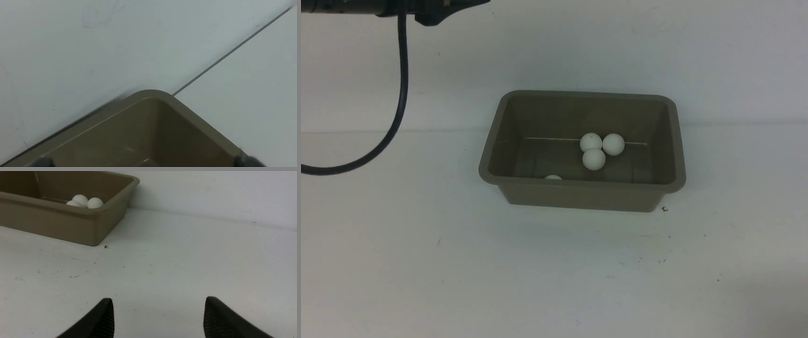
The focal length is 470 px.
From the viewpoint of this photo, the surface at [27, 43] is 0.425 m away.
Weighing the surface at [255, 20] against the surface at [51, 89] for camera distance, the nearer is the surface at [51, 89].
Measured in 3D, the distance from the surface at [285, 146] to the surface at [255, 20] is 0.241 m.
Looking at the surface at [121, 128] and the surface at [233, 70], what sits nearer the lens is the surface at [121, 128].
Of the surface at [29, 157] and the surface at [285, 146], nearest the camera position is the surface at [29, 157].
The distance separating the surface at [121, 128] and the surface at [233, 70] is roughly 0.269 m.
